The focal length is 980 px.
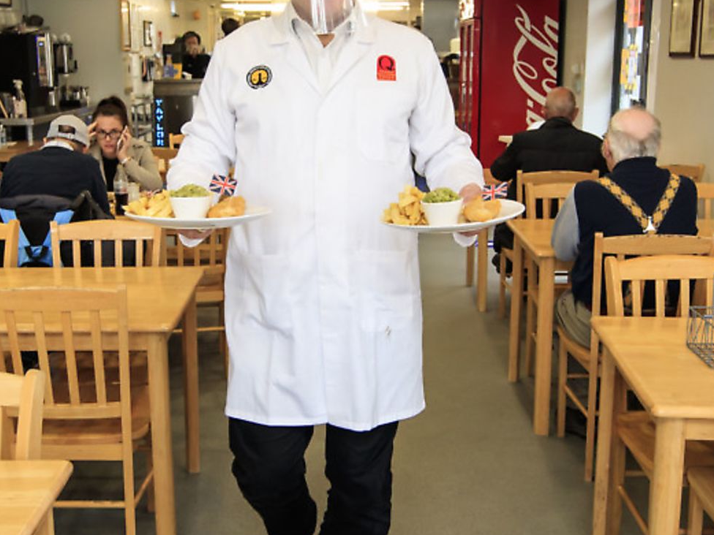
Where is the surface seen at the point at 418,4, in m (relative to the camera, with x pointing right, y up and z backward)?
(1.13, 4.90, -18.25)

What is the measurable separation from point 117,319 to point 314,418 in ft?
2.61

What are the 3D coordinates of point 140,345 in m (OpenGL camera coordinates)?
(-0.62, -0.22, -2.80)

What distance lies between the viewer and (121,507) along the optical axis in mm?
2872

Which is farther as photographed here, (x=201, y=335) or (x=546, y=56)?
(x=546, y=56)

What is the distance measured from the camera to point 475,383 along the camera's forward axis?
4.56 meters

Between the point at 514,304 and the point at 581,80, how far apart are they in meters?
4.80

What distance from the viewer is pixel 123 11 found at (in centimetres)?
1005

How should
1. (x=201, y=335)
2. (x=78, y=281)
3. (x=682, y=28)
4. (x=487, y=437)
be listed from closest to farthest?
1. (x=78, y=281)
2. (x=487, y=437)
3. (x=201, y=335)
4. (x=682, y=28)

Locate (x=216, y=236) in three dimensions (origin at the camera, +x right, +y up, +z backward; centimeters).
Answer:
(-68, 15, -473)

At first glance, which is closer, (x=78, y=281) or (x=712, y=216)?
(x=78, y=281)

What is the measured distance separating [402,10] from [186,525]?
55.5 ft

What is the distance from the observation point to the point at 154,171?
17.3 feet

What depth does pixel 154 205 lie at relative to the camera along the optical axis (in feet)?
6.85

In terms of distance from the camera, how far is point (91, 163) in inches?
170

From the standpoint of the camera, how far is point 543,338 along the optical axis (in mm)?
3968

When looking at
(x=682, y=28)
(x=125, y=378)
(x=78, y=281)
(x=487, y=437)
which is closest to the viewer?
(x=125, y=378)

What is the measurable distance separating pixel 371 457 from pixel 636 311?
1.04m

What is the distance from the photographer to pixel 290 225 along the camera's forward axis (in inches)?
84.3

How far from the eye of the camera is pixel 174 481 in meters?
3.34

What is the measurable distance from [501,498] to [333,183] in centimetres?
171

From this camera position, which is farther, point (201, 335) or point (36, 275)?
point (201, 335)

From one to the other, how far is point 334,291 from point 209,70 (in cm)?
59
